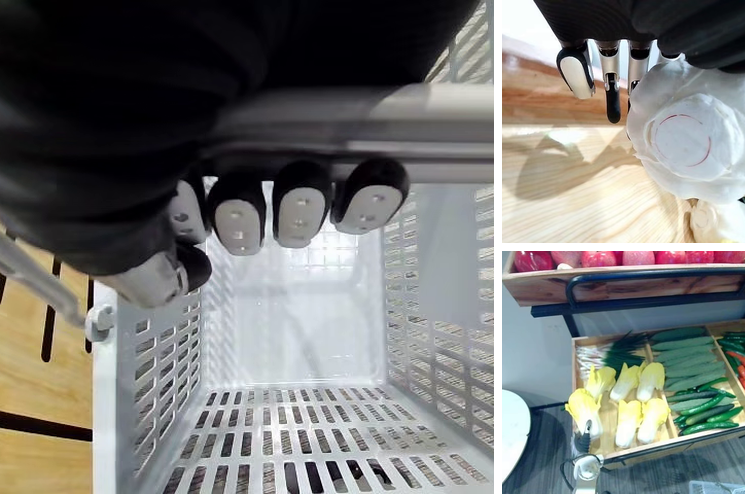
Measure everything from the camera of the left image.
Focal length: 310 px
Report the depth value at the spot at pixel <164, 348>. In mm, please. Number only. 228
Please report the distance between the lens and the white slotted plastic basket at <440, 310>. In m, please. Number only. 0.252
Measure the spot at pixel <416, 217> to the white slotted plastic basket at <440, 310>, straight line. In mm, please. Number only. 82
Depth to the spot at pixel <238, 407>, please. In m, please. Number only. 0.291
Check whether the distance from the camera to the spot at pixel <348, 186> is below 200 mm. Yes
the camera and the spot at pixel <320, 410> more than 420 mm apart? No
